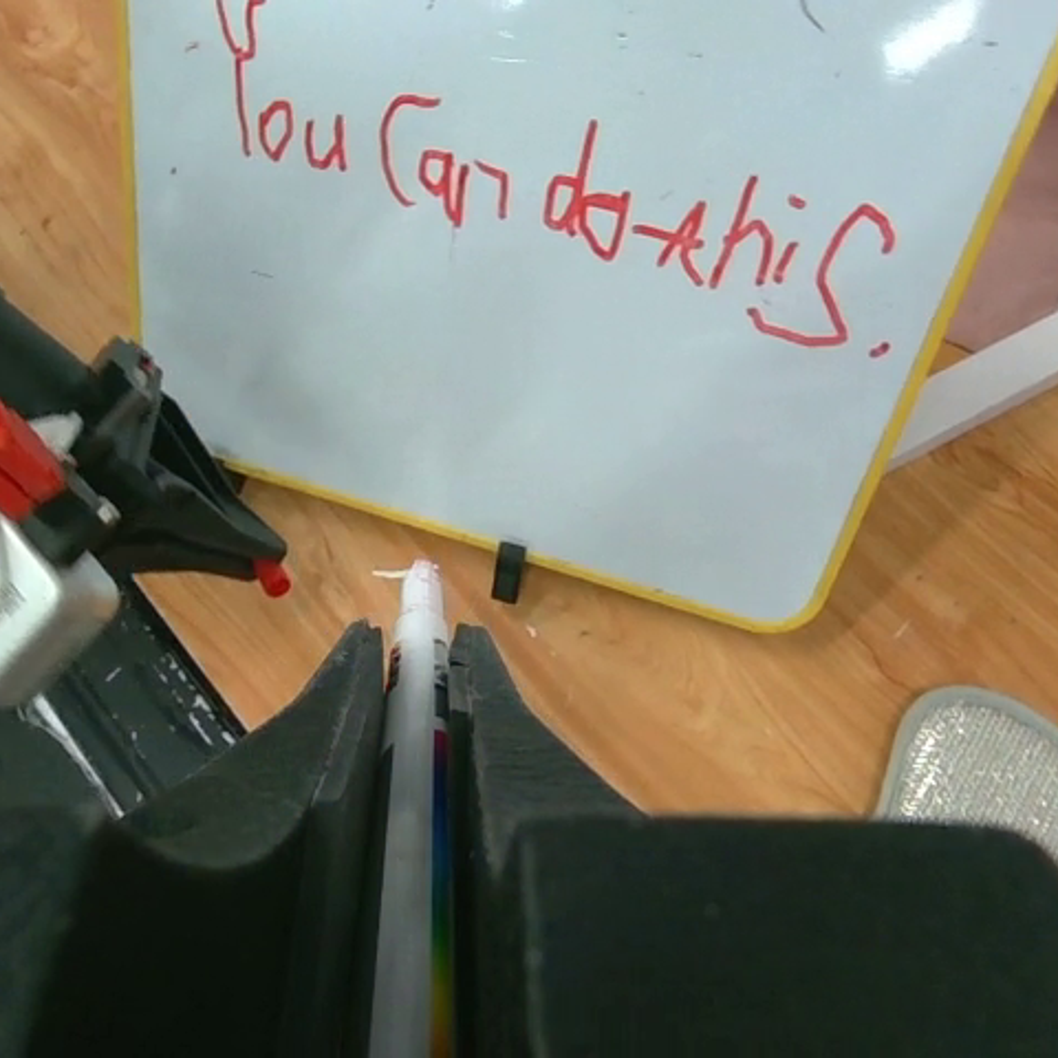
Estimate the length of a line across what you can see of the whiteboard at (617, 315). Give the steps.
True size ≈ 35.0 cm
Edge pixels: (142, 315), (948, 315)
Size in pixels = 948 - 142 = 806 px
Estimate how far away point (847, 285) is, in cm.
34.9
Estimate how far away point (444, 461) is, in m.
0.443
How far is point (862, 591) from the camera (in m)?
0.461
